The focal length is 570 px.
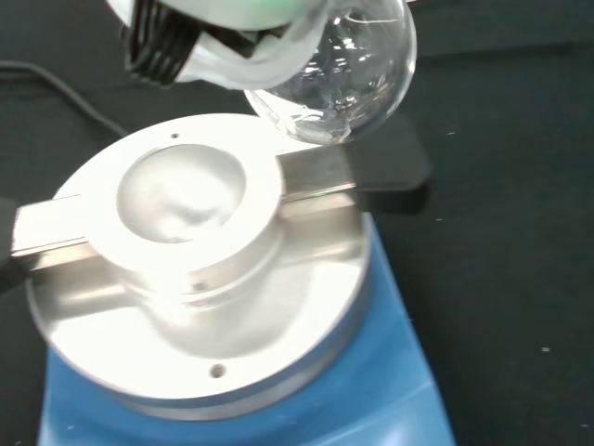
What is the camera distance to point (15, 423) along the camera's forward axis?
28.8 cm

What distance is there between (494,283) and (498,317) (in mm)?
21

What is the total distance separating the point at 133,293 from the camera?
221 mm

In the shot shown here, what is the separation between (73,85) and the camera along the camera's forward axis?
456 mm

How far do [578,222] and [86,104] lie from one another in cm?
35.9

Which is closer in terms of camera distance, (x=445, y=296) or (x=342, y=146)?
(x=342, y=146)

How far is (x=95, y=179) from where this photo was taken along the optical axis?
0.23 metres

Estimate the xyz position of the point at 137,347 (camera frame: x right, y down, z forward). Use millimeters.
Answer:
(-60, 46, 211)

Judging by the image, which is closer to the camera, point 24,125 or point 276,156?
point 276,156

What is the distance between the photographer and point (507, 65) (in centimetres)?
43.4

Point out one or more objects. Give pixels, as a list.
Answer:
- bulb (349, 69)

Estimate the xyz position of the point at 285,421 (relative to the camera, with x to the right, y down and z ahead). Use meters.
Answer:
(-0.006, 0.078, 0.224)

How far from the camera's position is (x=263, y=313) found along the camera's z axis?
0.22 metres

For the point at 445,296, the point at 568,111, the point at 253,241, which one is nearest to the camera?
the point at 253,241

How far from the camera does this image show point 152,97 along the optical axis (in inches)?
17.47

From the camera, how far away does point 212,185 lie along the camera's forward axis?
22.8 centimetres

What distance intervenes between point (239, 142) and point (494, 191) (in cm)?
20.2

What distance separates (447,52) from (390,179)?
0.892 feet
